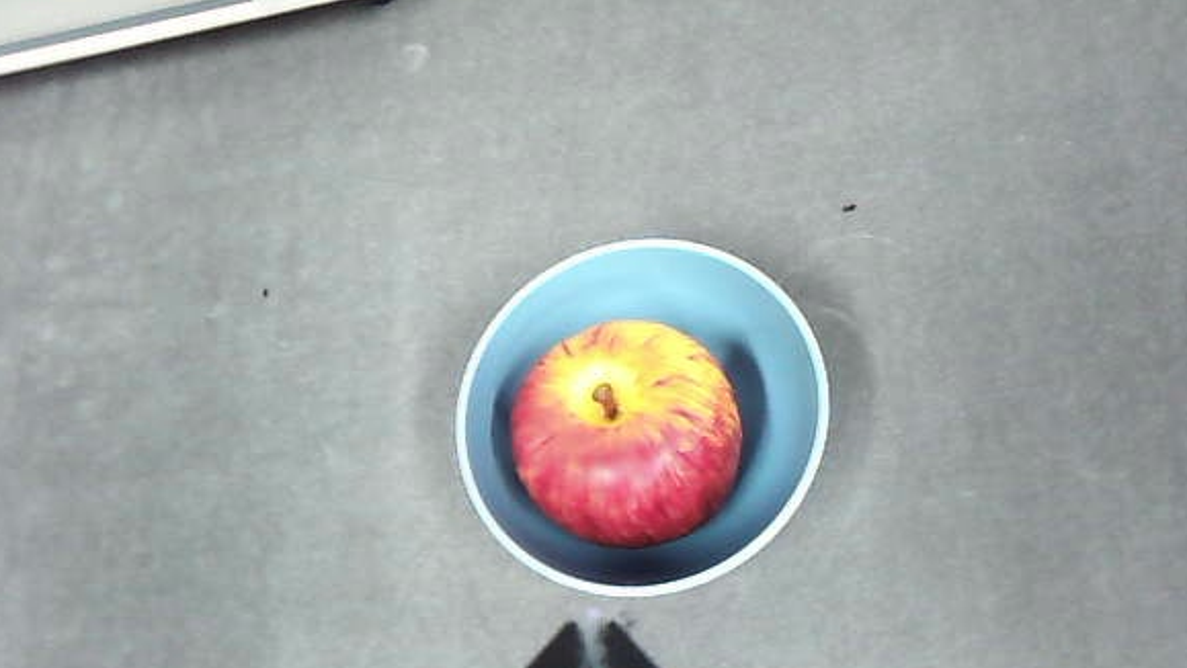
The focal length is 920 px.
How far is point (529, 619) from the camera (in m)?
0.343
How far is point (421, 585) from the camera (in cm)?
35.5
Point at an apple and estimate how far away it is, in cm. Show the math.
Location: (624, 431)
Endpoints: (511, 433), (743, 433)
Span in the image = 743 - 511 = 232 px
Physical span: about 7.4 cm
Distance from the camera = focal length * physical span / span in the image = 920 * 7.4 / 232 = 29.3 cm
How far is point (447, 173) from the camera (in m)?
0.403
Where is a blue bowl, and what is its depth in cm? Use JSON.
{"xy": [775, 347], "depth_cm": 30.9}
